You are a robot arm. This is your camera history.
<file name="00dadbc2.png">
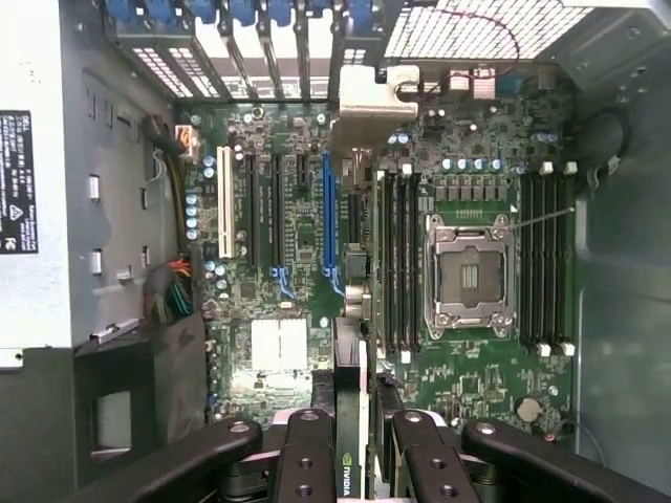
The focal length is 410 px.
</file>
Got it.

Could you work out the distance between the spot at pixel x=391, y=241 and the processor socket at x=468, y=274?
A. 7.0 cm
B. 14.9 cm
A. 7.0 cm
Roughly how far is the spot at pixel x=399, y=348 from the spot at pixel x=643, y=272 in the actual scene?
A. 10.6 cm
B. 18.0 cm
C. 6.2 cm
B. 18.0 cm
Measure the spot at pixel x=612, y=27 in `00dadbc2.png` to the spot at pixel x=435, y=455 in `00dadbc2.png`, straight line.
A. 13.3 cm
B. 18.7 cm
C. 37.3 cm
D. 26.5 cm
D. 26.5 cm
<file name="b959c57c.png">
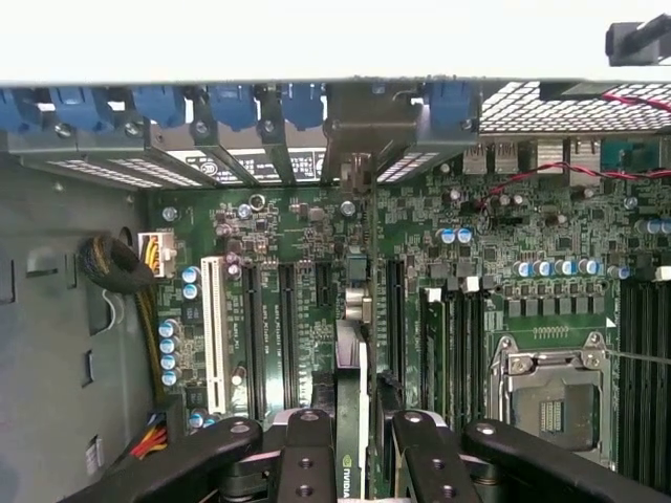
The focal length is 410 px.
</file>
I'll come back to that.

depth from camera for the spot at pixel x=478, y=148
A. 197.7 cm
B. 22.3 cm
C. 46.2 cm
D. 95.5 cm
B. 22.3 cm
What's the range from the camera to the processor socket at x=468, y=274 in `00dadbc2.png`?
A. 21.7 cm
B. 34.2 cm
B. 34.2 cm
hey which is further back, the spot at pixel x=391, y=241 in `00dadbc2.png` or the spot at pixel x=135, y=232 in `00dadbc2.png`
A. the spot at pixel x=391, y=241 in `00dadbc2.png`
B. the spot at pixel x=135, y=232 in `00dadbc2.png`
A. the spot at pixel x=391, y=241 in `00dadbc2.png`
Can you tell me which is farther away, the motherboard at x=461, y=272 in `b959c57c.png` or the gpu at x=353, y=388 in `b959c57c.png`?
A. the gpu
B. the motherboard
B. the motherboard
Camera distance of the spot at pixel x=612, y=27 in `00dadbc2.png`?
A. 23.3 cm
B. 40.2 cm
A. 23.3 cm
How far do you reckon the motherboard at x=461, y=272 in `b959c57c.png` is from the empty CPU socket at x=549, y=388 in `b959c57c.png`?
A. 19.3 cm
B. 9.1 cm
B. 9.1 cm
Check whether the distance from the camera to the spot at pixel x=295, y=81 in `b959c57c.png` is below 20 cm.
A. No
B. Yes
B. Yes
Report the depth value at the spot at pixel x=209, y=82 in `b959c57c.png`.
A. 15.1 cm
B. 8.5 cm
B. 8.5 cm
